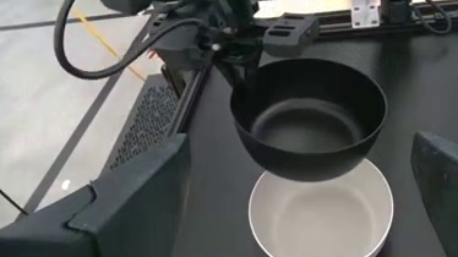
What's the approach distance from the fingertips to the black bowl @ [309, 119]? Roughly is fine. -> I'd say 32 centimeters.
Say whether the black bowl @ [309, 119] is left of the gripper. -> no
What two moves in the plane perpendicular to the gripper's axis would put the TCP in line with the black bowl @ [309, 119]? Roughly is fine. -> The gripper should go 4 centimeters to the right and 14 centimeters down.
